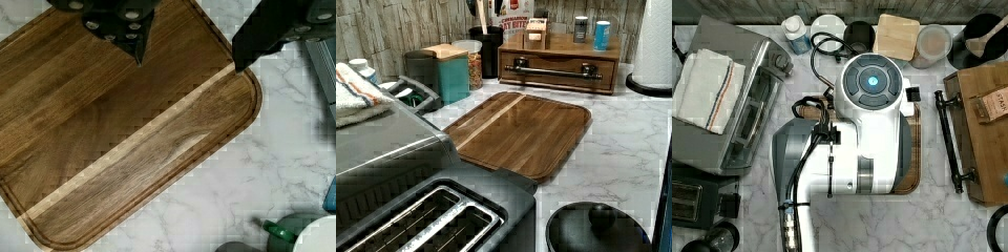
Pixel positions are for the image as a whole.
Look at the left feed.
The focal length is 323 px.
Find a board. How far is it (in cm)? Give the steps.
Location: (99, 136)
Edges: (41, 15), (165, 188)
Apparent size = √((165 − 41)² + (188 − 15)²) = 213 px
Actual size ≈ 31.5 cm
Depth = focal length × actual size ÷ apparent size = 323 × 31.5 ÷ 213 = 47.8 cm
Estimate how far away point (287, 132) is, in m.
0.479
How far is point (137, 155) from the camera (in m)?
0.461
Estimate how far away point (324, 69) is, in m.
0.460
